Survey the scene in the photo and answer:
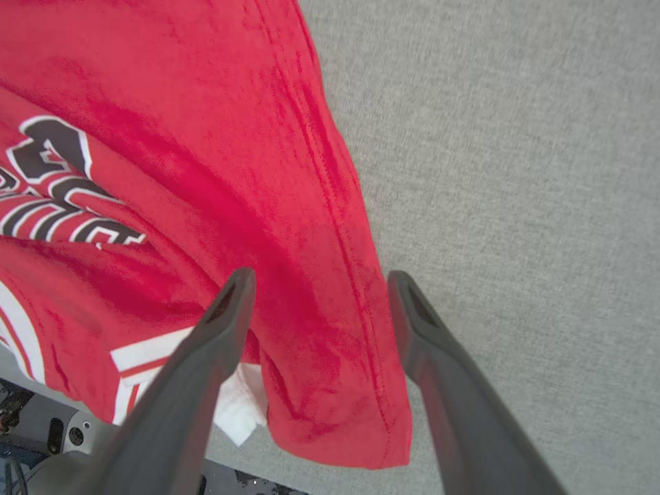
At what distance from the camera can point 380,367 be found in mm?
179

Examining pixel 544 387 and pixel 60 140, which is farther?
pixel 544 387

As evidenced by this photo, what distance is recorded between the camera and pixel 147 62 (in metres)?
0.166

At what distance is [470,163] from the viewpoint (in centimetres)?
17.0

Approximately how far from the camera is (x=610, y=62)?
6.56 inches

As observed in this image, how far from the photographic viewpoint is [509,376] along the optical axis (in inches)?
7.13

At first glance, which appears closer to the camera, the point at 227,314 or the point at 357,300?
the point at 227,314

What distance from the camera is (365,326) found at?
0.582 ft

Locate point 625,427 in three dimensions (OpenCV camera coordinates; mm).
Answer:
(159, 97, 184)

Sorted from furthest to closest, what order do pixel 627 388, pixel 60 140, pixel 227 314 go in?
pixel 627 388, pixel 60 140, pixel 227 314

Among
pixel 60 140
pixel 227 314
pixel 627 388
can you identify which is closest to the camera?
pixel 227 314

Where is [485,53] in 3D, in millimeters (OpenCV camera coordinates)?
(76, -94, 166)

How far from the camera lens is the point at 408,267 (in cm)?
17.6

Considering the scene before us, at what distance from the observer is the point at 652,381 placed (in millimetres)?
181

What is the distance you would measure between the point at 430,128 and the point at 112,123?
164mm

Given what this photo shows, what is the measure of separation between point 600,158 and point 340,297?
145 millimetres

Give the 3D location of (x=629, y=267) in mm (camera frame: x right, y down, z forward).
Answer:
(151, 10, 175)

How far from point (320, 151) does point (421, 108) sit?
0.054m

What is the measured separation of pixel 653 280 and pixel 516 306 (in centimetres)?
7.1

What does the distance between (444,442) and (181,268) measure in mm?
131

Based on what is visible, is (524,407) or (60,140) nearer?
(60,140)

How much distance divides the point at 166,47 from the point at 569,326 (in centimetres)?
25.2

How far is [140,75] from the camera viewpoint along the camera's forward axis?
167mm
